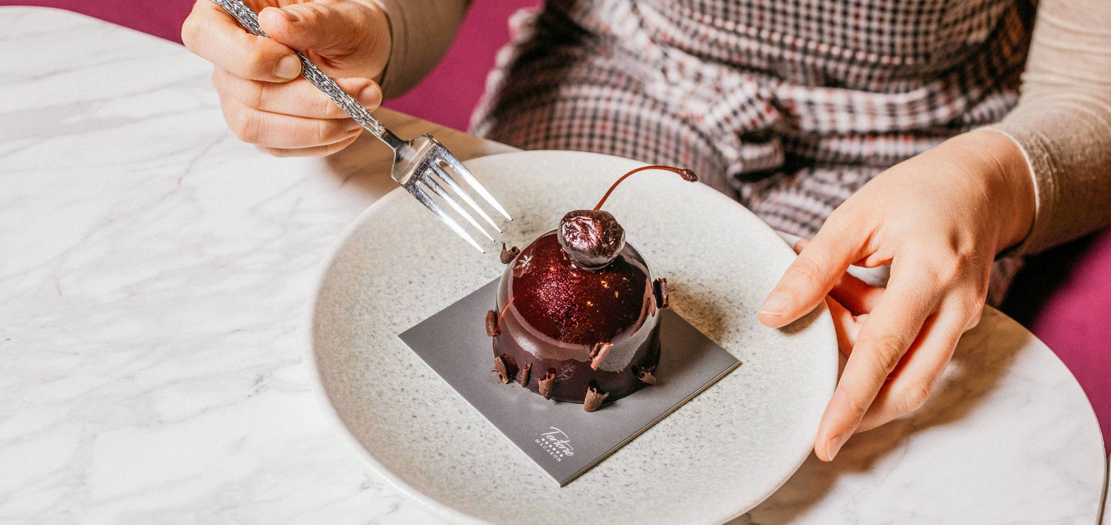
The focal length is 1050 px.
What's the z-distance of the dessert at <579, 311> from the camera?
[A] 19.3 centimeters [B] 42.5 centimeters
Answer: [B] 42.5 centimeters
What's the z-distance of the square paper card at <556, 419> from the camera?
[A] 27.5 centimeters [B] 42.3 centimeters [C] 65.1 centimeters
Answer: [B] 42.3 centimeters
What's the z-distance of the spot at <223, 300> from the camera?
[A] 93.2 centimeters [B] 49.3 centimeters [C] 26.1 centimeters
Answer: [B] 49.3 centimeters
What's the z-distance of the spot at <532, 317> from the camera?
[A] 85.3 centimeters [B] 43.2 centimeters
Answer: [B] 43.2 centimeters
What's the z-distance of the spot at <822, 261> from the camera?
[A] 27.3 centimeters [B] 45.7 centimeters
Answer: [B] 45.7 centimeters
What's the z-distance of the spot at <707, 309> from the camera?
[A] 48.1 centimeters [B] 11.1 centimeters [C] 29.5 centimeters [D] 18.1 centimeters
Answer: [A] 48.1 centimeters
